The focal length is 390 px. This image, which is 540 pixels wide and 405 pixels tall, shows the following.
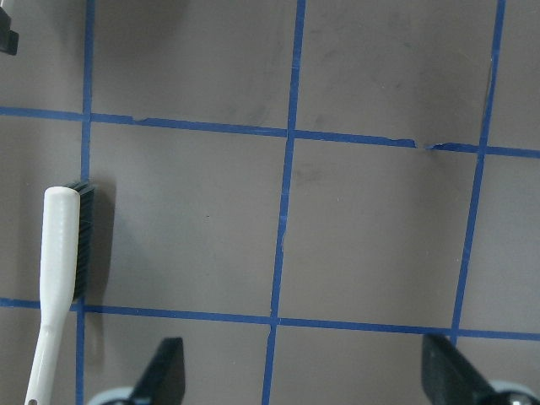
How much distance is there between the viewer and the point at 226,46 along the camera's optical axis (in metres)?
0.453

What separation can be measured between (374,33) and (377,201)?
0.198 metres

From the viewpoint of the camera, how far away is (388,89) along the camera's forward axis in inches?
18.26

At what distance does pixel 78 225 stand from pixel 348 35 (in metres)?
0.377

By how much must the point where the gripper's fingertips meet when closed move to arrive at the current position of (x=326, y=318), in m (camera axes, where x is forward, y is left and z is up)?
(0.341, -0.055, -0.092)

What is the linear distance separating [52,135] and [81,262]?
0.511ft

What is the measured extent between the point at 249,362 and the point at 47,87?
41.7 centimetres

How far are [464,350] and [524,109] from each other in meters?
0.315

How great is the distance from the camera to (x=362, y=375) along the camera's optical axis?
1.678ft

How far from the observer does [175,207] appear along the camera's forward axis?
477mm

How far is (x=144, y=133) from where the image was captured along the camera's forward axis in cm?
46.4

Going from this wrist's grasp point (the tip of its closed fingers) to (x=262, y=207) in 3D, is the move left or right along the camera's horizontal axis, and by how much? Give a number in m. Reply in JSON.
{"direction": "left", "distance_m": 0.026}

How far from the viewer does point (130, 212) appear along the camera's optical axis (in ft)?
1.564

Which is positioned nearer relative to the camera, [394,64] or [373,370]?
[394,64]

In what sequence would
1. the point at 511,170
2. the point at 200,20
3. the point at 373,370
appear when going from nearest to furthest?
1. the point at 200,20
2. the point at 511,170
3. the point at 373,370

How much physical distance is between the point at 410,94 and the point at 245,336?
362mm

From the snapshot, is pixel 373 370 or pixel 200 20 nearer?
pixel 200 20

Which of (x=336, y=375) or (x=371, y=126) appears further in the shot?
(x=336, y=375)

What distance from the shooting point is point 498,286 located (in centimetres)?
50.0

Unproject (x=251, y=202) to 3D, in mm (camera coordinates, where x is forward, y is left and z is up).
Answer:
(478, 29, -3)

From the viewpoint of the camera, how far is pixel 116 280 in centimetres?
48.8

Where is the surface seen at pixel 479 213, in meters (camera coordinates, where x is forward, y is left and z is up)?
(0.487, -0.256, -0.018)

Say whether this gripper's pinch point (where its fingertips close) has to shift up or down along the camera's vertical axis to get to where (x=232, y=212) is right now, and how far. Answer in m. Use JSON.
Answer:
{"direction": "up", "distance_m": 0.045}

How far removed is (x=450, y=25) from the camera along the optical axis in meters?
0.456

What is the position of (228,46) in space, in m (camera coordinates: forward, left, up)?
(0.453, 0.055, 0.178)

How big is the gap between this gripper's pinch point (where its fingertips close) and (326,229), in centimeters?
33.0

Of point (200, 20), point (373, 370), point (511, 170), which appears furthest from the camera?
point (373, 370)
